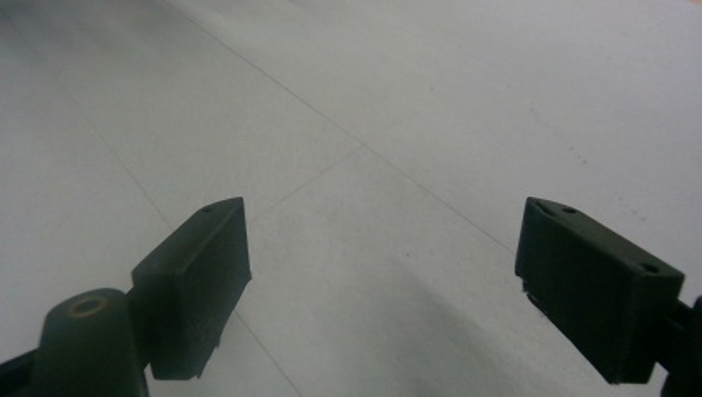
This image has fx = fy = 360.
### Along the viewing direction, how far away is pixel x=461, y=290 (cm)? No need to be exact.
about 14cm

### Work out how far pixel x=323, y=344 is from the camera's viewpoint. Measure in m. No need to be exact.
about 0.12m

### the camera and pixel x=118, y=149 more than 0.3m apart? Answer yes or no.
no

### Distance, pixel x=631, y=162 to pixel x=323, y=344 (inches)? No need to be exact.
about 7in

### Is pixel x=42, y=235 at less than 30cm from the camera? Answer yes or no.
yes

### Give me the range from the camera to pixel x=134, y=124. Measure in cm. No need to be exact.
about 19cm

